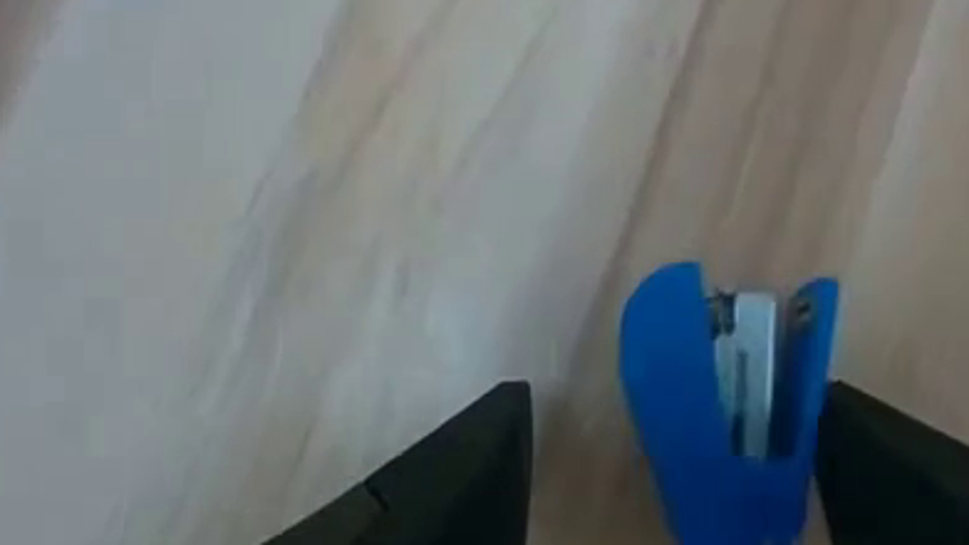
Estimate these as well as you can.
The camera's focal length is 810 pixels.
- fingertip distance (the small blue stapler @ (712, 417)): 1 centimeter
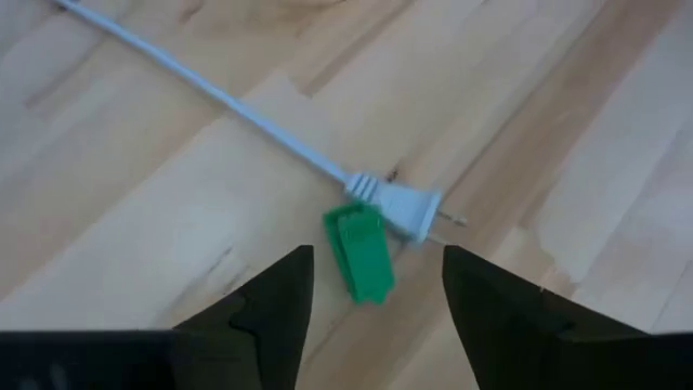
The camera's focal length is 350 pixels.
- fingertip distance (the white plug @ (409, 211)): 4 centimeters
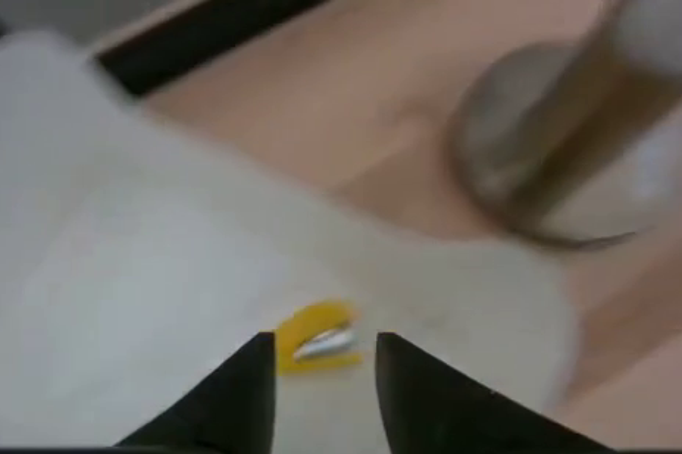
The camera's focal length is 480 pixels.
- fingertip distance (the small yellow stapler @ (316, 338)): 9 centimeters
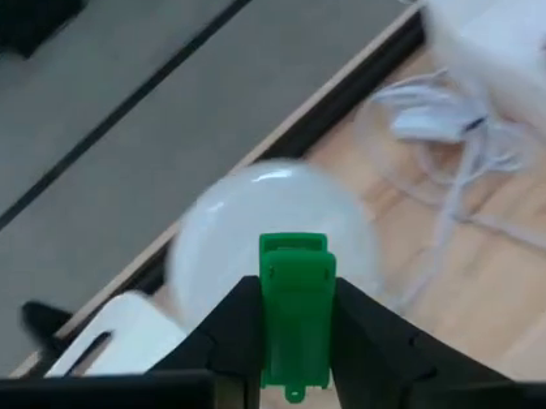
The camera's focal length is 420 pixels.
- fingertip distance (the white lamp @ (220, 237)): 8 centimeters
